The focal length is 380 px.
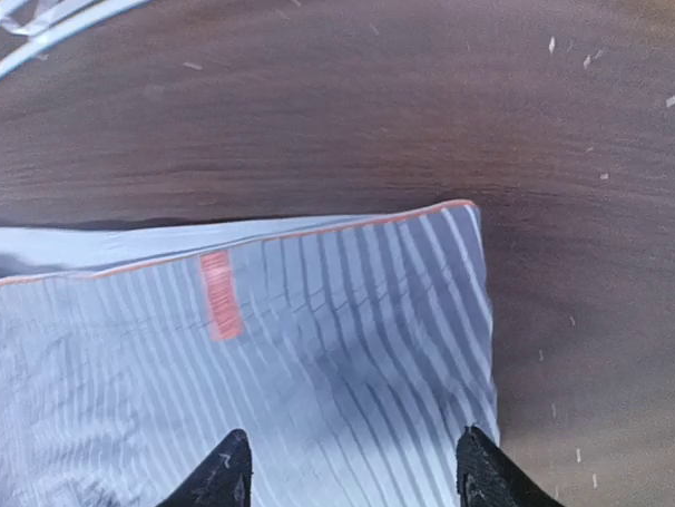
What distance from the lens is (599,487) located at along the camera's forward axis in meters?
0.11

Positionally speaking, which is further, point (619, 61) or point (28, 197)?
point (28, 197)

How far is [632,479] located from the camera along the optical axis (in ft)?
0.35

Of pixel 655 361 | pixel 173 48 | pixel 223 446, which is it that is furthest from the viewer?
pixel 173 48

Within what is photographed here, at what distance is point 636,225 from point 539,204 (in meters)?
0.04

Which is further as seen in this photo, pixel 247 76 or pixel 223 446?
pixel 247 76

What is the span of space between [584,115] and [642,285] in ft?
0.23

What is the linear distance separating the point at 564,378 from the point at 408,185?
0.09 metres

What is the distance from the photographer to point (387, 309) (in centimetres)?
12.5

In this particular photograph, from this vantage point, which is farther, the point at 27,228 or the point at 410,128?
the point at 27,228

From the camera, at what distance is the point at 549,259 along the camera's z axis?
0.383ft

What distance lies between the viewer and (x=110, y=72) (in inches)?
5.79

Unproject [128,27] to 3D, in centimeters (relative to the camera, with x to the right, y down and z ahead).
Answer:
(-10.6, -11.3, 14.7)

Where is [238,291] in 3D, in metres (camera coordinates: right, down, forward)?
(-0.035, 0.014, 0.132)

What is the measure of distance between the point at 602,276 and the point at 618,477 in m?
0.09

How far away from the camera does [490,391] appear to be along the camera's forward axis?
11.8 centimetres

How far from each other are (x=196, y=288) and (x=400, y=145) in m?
0.09

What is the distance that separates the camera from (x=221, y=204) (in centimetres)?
13.5

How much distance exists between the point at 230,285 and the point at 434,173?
0.08 metres

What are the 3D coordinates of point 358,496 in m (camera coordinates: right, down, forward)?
(0.007, 0.092, 0.123)

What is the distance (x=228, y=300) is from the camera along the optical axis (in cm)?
13.3

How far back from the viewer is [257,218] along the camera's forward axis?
0.13 metres

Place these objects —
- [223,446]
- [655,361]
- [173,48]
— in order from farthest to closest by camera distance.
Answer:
[173,48] > [655,361] > [223,446]
